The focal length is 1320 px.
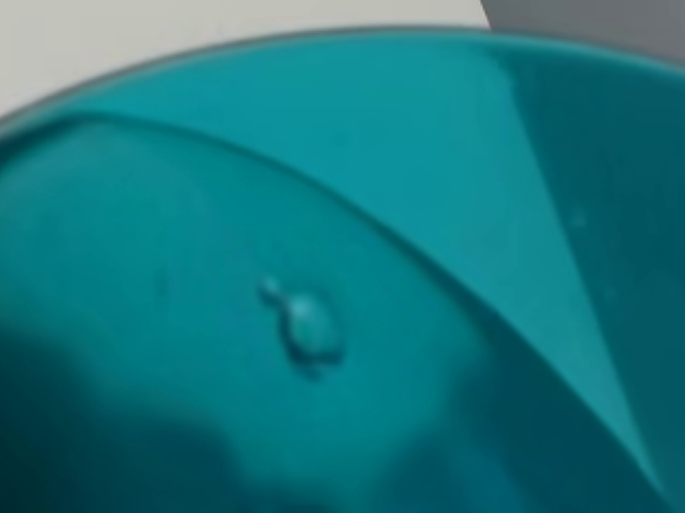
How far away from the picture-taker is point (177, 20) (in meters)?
0.304

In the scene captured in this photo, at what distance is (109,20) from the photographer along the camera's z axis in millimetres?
290

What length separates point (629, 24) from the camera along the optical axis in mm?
496

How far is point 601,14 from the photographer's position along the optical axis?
503mm

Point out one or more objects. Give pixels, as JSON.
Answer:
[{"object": "teal cup", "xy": [381, 411]}]

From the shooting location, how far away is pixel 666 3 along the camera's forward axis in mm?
485

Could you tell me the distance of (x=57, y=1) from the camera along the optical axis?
11.11 inches
